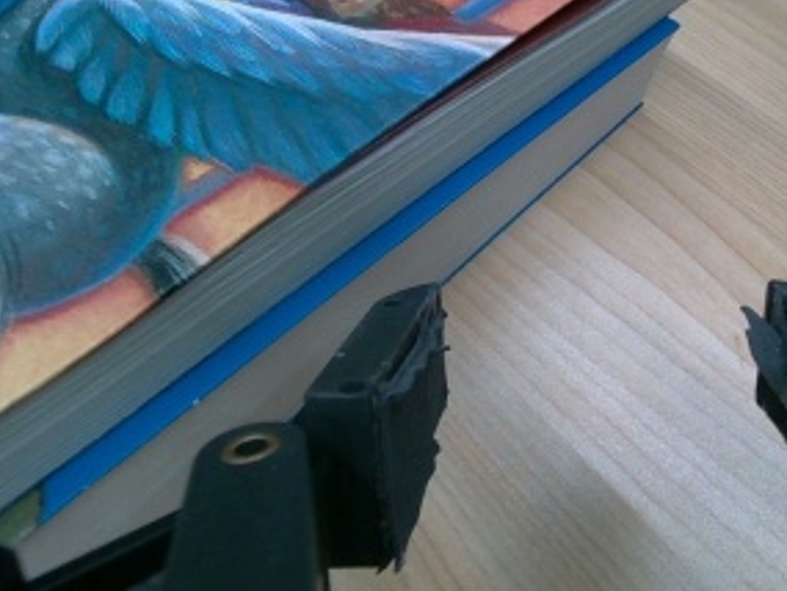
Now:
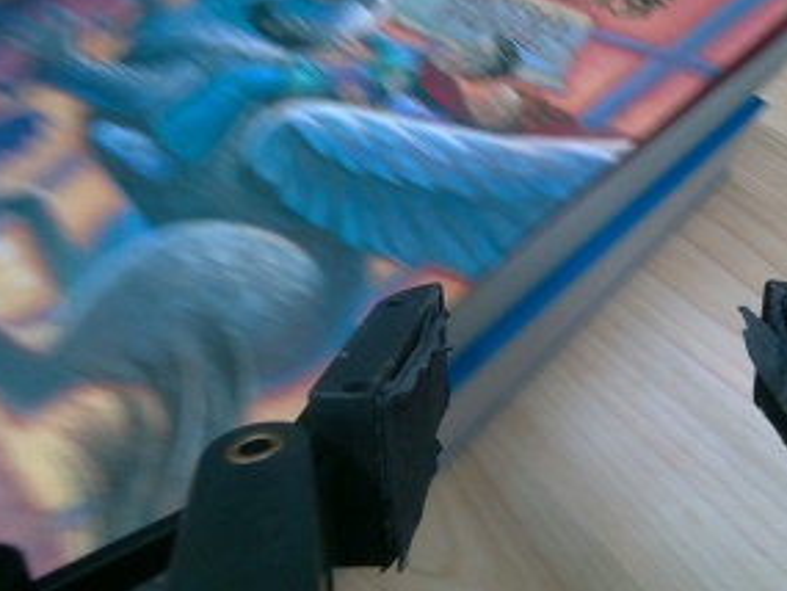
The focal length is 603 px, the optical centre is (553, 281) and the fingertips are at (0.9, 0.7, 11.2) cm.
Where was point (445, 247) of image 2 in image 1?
[278, 147]
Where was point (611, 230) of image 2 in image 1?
[496, 148]
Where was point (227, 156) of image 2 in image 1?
[15, 38]
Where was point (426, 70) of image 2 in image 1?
out of view
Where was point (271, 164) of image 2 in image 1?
[71, 49]
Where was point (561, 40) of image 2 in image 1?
out of view
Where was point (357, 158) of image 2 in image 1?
[182, 46]
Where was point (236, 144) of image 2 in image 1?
[28, 26]
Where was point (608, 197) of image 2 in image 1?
[485, 102]
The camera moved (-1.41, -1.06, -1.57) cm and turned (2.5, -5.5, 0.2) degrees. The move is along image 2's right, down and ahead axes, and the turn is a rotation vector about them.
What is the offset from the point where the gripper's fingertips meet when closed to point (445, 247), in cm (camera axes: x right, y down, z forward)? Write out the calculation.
Same point in image 1: (278, 147)
Lens distortion: small
Without the rotation = (278, 147) rotated by (-2.5, 5.5, -0.2) degrees = (347, 180)
Shift in x = 347 − 445 = -98 px
Pixels from centre = 347 − 553 = -206 px
Depth = (focal length × move right − pixels from centre × move ahead) ÷ shift = (603 × (-1.41) − (-206) × (-1.57)) ÷ (-98) = (-850.23 − 323.42) ÷ (-98) = -1173.65 ÷ (-98) = 12.0 cm
Right of the camera = (x − centre x) × depth ÷ focal length = (445 − 553) × 12.0 ÷ 603 = -2.1 cm
Down from the camera = (y − centre y) × depth ÷ focal length = (247 − 281) × 12.0 ÷ 603 = -0.7 cm
From the fingertips = (right, down, depth) − fingertips = (-2.1, -0.7, 12.0) − (0.9, 0.7, 11.2) = (-3.0, -1.4, 0.8) cm
If I closed now, would that point be between the fingertips? maybe
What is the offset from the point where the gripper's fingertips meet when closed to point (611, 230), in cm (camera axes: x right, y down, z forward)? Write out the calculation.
Same point in image 1: (496, 148)
Lens distortion: small
Without the rotation = (496, 148) rotated by (-2.5, 5.5, -0.2) degrees = (554, 176)
Shift in x = 554 − 611 = -57 px
Pixels from centre = 554 − 553 = 1 px
Depth = (focal length × move right − pixels from centre × move ahead) ÷ shift = (603 × (-1.41) − 1 × (-1.57)) ÷ (-57) = (-850.23 − (-1.57)) ÷ (-57) = -848.66 ÷ (-57) = 14.9 cm
Right of the camera = (x − centre x) × depth ÷ focal length = (611 − 553) × 14.9 ÷ 603 = 1.4 cm
Down from the camera = (y − centre y) × depth ÷ focal length = (230 − 281) × 14.9 ÷ 603 = -1.3 cm
From the fingertips = (right, down, depth) − fingertips = (1.4, -1.3, 14.9) − (0.9, 0.7, 11.2) = (0.5, -2.0, 3.7) cm
If I closed now, would that point be between the fingertips? no
